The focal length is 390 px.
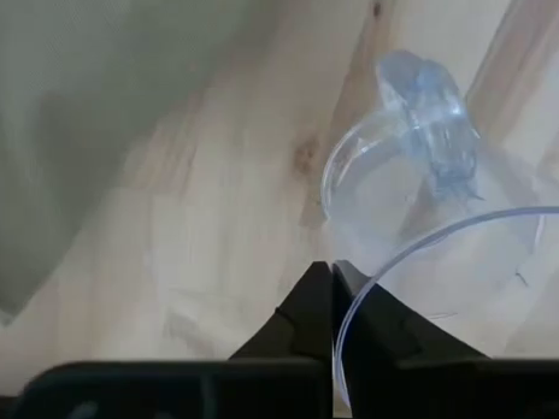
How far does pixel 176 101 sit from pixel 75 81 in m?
0.032

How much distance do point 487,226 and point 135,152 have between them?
157 mm

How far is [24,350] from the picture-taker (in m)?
0.192

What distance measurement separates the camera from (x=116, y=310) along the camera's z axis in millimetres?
187

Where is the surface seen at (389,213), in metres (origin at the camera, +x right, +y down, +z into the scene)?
(0.048, 0.002, 0.166)

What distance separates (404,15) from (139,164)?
114mm

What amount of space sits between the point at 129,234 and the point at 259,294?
6.6cm

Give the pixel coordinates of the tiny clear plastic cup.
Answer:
[439, 235]

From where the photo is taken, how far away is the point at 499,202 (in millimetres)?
169

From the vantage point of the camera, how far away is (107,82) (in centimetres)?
12.5

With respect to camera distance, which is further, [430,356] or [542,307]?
[542,307]

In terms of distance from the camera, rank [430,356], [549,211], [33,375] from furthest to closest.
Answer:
[33,375]
[549,211]
[430,356]

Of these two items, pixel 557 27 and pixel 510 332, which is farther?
pixel 510 332

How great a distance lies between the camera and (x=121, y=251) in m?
0.173

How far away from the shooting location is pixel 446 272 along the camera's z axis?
18.8cm

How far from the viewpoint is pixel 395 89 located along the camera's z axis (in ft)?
0.490

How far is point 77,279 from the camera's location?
17.7 cm

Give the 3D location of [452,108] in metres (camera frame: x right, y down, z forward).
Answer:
(0.069, -0.040, 0.152)
